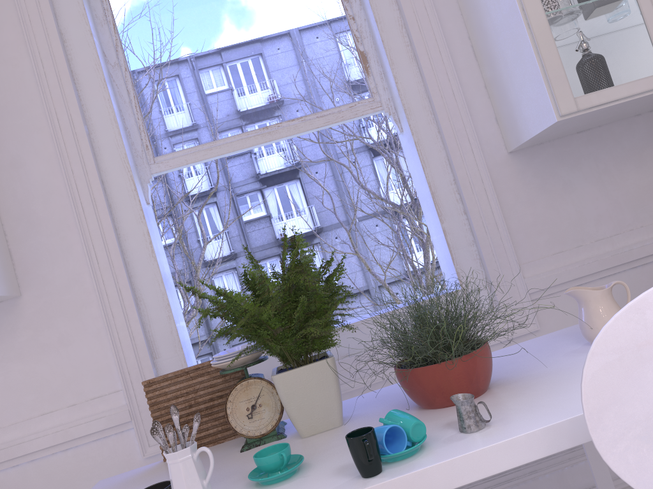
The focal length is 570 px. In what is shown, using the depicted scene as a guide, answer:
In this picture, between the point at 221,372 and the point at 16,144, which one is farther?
the point at 16,144

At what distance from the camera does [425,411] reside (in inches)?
51.9

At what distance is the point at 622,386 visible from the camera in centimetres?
83

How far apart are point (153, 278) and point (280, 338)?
78cm

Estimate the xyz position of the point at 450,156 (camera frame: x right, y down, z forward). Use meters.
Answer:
(0.46, -0.32, 2.08)

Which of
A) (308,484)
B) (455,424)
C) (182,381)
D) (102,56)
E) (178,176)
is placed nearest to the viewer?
(308,484)

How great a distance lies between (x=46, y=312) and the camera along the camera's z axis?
6.33 ft

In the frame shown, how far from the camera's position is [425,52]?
2107 mm

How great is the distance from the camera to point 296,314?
135cm

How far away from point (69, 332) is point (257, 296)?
87cm

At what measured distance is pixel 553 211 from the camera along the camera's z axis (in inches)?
82.2

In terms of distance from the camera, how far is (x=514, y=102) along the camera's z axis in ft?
6.34

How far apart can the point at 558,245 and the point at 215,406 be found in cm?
134

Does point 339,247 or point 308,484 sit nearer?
point 308,484

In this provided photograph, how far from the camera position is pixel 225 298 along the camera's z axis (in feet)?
4.71

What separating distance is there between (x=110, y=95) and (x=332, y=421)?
1417 mm

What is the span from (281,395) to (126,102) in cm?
135

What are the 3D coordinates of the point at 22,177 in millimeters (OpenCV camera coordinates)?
(-1056, -231, 1964)

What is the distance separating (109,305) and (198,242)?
3.40 m

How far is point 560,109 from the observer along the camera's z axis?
171 centimetres

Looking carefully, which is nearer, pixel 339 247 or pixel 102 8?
pixel 102 8

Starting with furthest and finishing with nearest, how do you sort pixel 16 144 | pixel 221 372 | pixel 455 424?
1. pixel 16 144
2. pixel 221 372
3. pixel 455 424

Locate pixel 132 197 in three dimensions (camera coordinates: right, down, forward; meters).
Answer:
(-0.69, -0.17, 2.02)
